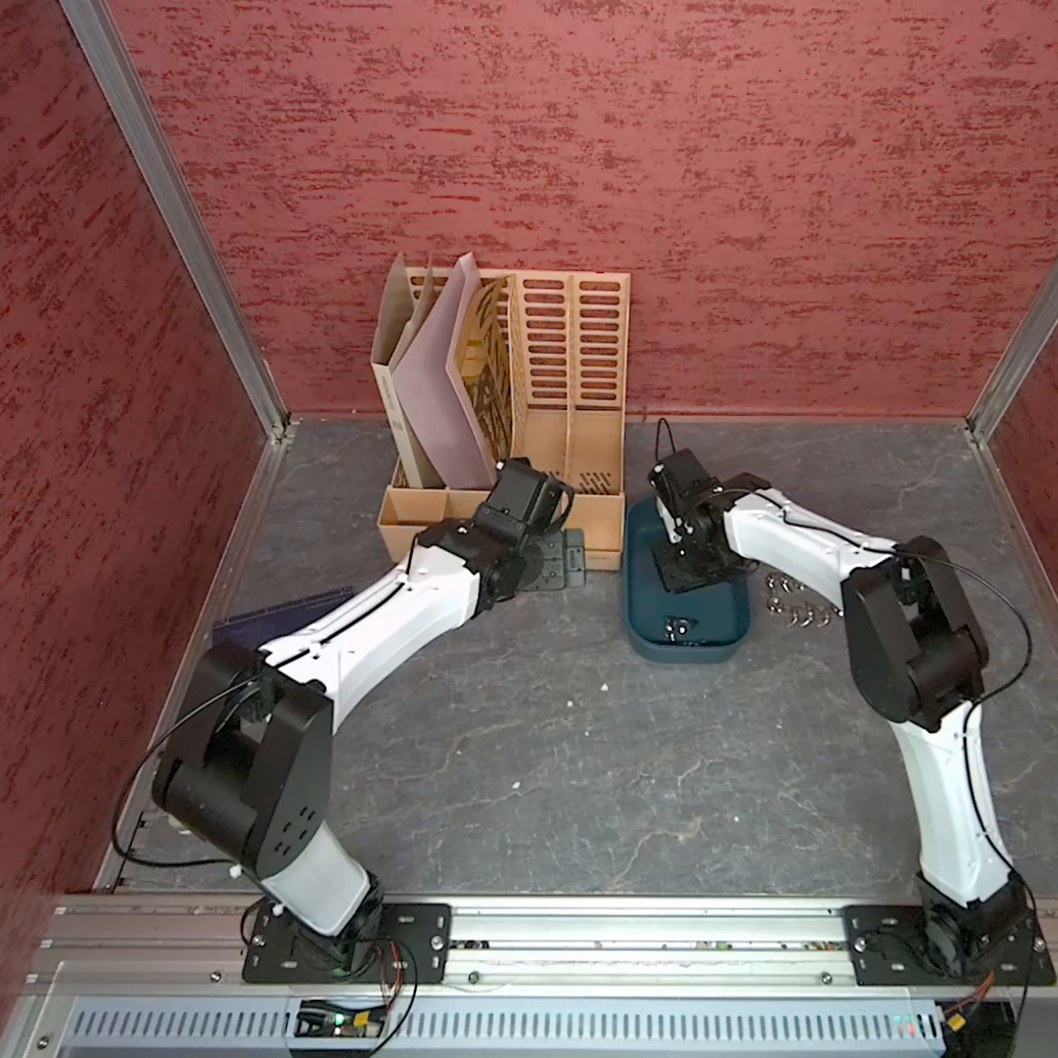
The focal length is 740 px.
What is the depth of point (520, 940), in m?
0.775
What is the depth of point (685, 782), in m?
0.864
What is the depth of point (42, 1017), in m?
0.717
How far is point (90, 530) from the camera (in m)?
0.821
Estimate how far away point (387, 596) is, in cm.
55.5
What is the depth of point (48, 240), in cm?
75.5
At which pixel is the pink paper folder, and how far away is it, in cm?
(451, 434), 102.4 cm
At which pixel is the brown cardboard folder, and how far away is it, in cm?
(401, 306), 98.5 cm
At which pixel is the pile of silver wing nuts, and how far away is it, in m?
(672, 628), 0.979 m
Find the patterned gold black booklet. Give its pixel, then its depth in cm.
(487, 359), 103.3 cm
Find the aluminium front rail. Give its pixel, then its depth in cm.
(499, 943), 77.7 cm
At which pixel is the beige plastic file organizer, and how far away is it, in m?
(542, 360), 1.178 m
